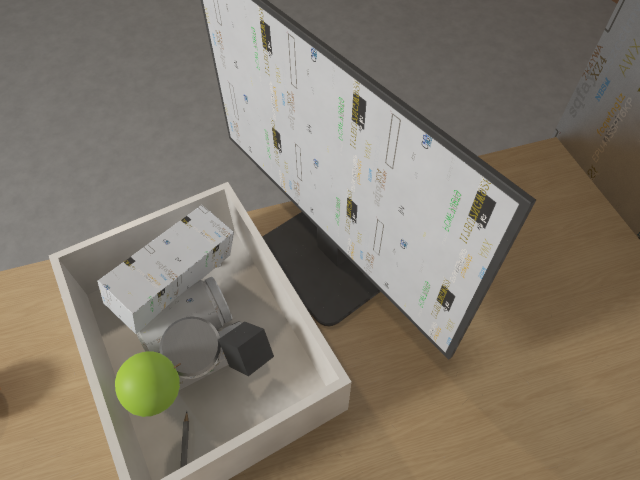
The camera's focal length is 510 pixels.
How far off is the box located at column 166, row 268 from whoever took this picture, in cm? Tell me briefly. It's 73.5 centimetres away.
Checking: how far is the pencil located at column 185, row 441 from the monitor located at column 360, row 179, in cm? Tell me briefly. I get 44.8 centimetres.
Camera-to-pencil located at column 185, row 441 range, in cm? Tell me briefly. About 73.5 centimetres.
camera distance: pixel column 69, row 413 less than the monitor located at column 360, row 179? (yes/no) No.
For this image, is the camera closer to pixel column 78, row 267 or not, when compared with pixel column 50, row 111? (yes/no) Yes.
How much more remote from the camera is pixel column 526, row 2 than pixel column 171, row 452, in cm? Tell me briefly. By about 217.4 centimetres.
